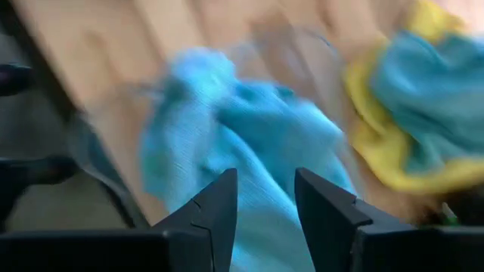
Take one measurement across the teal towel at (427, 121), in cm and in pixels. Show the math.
Real size ~ 13.5 cm
Opposite edges: (427, 41), (427, 171)
Apparent size = 171 - 41 = 130 px
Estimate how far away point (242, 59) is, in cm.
25.2
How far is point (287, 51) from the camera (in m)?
0.257
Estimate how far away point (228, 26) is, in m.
0.245
